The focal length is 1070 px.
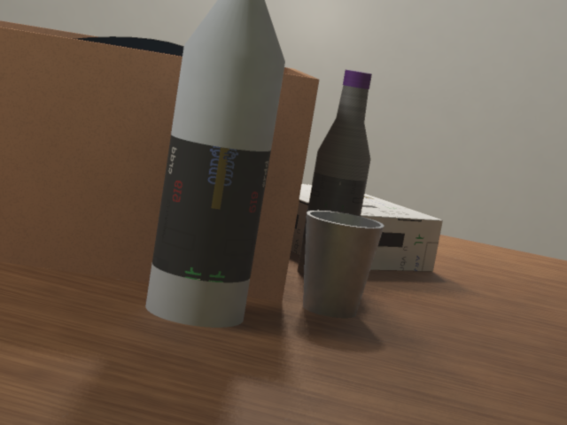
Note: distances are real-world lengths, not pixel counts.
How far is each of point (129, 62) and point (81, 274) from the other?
0.682 ft

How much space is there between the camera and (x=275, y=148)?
1.03m

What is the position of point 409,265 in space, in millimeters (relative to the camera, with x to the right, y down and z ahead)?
(155, 65, 1315)

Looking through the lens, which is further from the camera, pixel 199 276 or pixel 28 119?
pixel 28 119

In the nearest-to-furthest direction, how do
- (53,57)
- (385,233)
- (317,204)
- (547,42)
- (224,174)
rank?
(224,174) → (53,57) → (317,204) → (385,233) → (547,42)

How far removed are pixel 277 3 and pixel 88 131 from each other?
355.6 centimetres

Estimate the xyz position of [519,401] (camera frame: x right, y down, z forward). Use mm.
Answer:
(188, 150, 852)

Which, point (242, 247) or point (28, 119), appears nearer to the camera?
point (242, 247)

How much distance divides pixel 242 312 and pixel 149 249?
0.14 m

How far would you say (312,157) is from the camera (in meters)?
4.56

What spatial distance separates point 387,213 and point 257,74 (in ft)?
1.50

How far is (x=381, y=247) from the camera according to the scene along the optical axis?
1284 mm

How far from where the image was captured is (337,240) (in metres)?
1.00

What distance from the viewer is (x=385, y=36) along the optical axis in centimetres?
447.2

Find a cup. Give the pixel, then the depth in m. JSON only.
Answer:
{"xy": [337, 261], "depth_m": 1.009}

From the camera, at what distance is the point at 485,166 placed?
4532mm

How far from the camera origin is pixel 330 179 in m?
1.17

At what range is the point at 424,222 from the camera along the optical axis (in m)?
1.31
